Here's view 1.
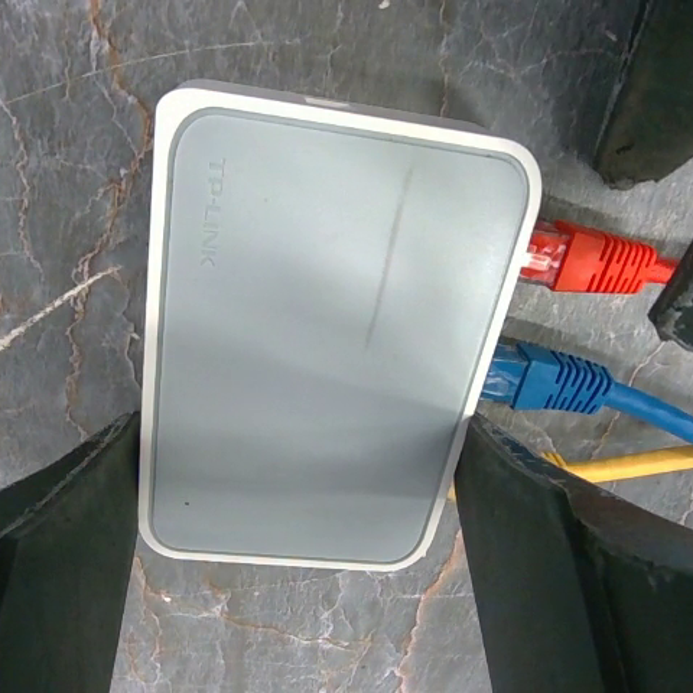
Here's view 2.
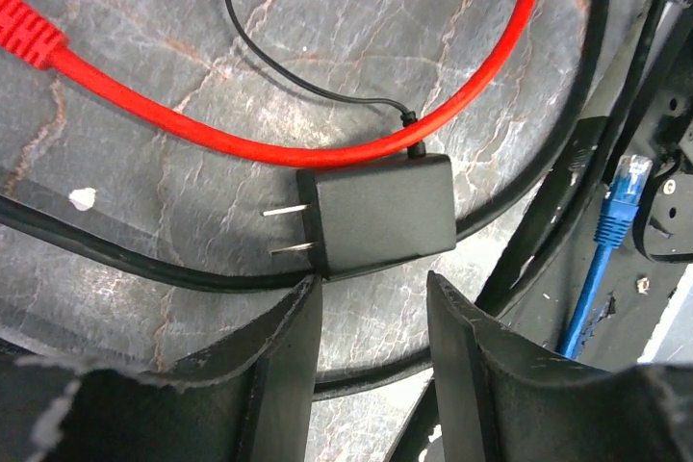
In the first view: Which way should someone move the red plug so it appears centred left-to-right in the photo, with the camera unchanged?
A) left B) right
A
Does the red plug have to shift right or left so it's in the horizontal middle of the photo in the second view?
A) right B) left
A
